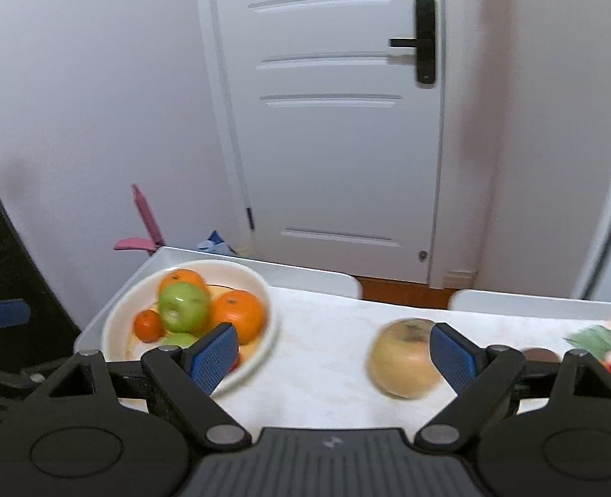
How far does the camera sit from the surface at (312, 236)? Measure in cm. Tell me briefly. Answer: Maybe 153.7 centimetres.
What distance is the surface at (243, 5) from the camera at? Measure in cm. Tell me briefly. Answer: About 104.1 centimetres.
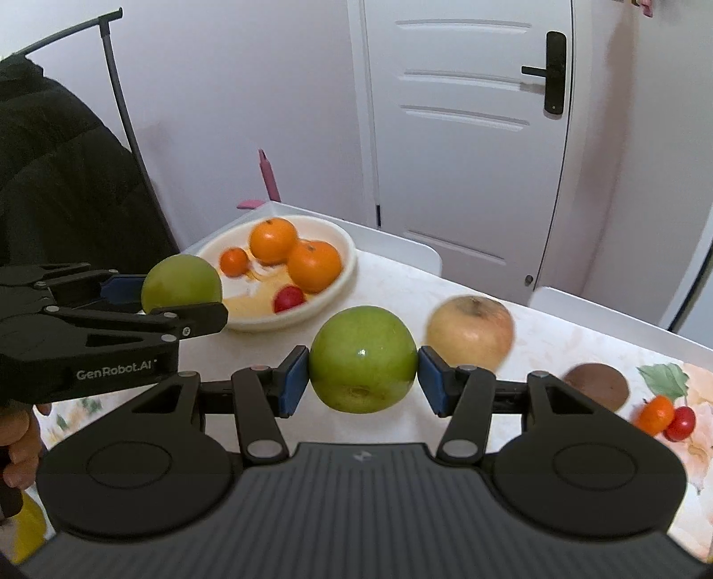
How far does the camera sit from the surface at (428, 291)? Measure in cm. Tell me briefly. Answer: Maybe 35.4 centimetres.
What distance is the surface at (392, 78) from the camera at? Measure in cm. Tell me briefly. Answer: About 112.1 centimetres.
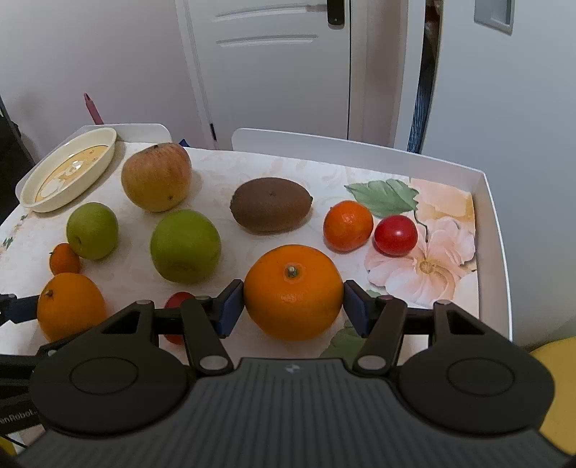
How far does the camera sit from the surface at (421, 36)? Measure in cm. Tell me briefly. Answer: Maybe 20.4 centimetres.
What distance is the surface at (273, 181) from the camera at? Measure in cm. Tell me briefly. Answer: About 21.7 centimetres.
